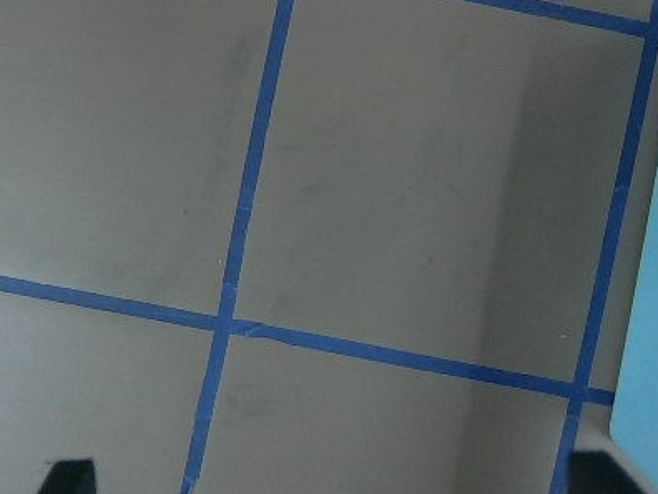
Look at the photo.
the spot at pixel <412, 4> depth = 490 mm
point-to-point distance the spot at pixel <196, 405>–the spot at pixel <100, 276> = 104 mm
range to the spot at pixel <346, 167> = 499 mm
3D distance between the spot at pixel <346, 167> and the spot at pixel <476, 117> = 90 mm
